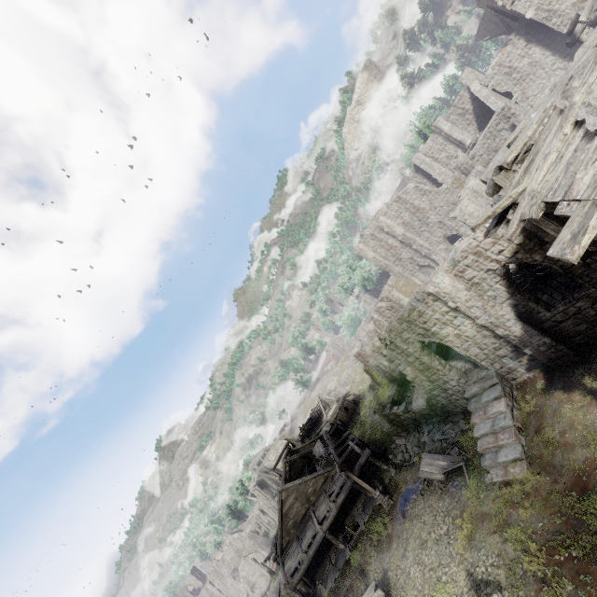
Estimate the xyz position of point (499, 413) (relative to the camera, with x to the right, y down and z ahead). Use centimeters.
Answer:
(1075, 616, 1597)

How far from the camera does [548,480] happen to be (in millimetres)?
12805

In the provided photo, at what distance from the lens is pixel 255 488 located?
187 feet

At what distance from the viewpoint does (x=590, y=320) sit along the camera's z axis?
13227 millimetres

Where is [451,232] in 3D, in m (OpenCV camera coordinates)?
(16.96, -7.31, 33.19)

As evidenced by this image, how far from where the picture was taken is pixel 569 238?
3771 mm

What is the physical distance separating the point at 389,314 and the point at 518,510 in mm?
20063

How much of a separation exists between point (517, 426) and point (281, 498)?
65.4 ft

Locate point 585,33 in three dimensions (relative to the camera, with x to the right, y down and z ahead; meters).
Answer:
(22.82, -21.12, 23.75)

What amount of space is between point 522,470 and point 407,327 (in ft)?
28.0

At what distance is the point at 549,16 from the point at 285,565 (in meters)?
49.1

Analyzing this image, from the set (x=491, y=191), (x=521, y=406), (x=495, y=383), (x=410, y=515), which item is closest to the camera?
(x=491, y=191)

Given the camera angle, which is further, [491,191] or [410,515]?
[410,515]

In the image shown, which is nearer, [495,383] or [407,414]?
[495,383]

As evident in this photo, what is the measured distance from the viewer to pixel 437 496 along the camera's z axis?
17.8 metres

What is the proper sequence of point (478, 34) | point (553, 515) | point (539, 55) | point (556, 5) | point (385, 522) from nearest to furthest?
point (553, 515) < point (385, 522) < point (556, 5) < point (539, 55) < point (478, 34)

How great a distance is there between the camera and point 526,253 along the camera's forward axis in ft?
42.4

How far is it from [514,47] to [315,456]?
44.9 meters

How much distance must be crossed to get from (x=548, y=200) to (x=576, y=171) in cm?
54

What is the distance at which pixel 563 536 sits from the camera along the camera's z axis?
428 inches

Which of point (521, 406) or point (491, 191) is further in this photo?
point (521, 406)

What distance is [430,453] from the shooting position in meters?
21.0

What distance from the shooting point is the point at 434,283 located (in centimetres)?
1548
